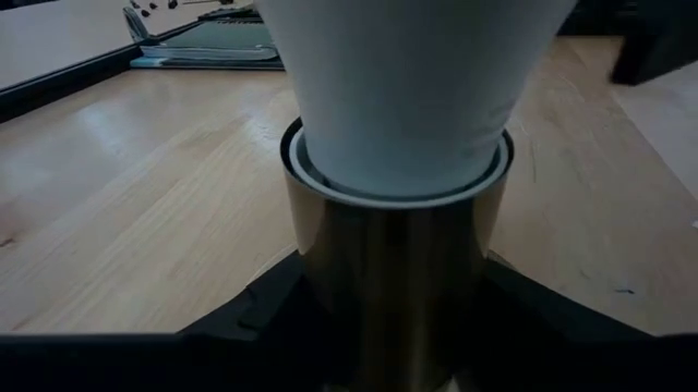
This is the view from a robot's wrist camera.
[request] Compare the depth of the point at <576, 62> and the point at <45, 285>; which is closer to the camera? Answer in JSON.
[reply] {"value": "point at <45, 285>"}
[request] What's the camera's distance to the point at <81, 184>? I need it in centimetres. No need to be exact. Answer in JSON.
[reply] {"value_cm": 20}
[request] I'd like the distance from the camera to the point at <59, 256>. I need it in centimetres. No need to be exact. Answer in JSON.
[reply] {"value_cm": 16}
